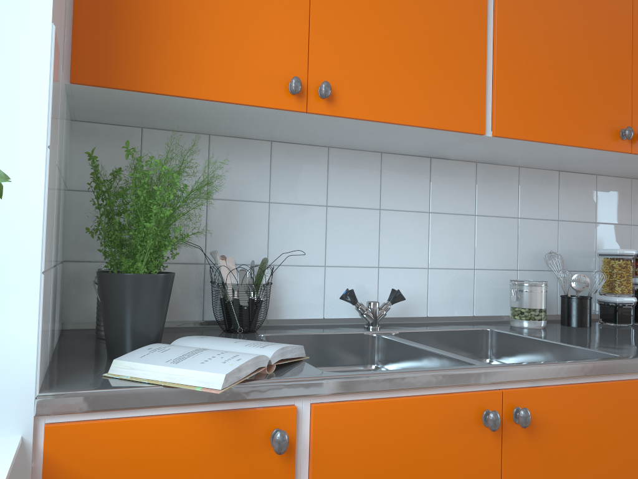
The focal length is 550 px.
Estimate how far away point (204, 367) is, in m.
1.014
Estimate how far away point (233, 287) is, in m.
1.490
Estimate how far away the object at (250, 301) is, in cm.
152.0
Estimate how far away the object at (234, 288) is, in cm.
154.5
